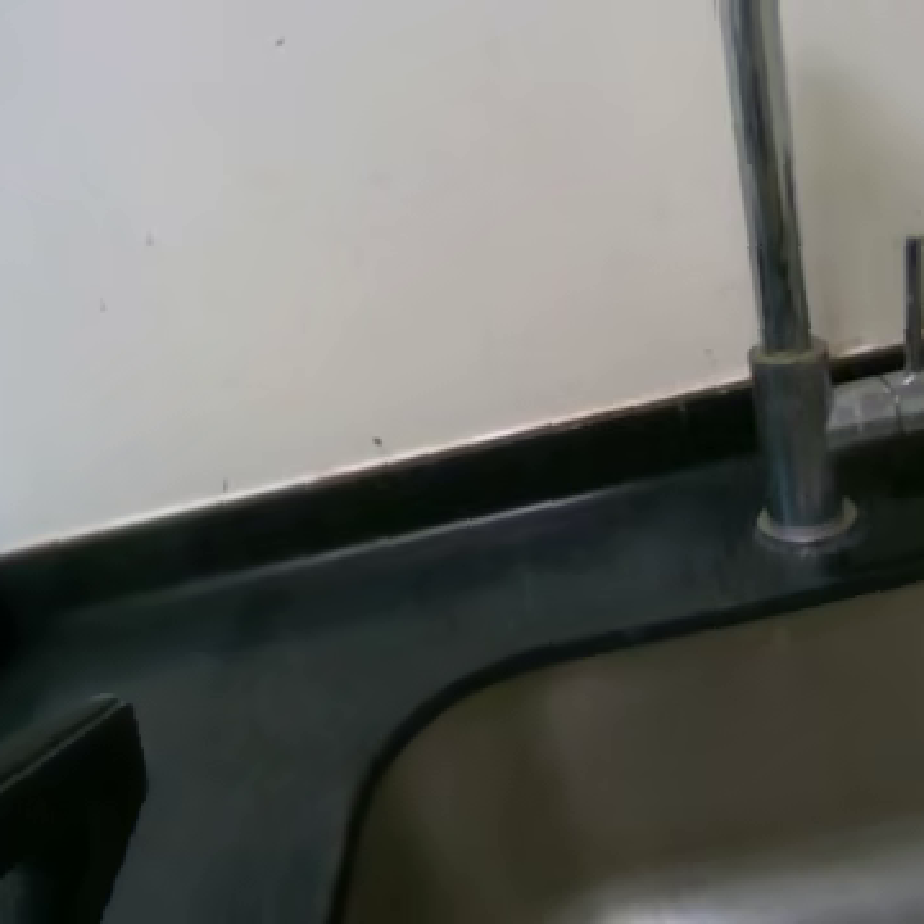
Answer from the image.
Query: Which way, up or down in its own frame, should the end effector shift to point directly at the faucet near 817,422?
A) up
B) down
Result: B
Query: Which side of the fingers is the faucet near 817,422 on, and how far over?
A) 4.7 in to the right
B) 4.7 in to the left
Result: A
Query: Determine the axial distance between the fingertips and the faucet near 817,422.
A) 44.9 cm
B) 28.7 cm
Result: B
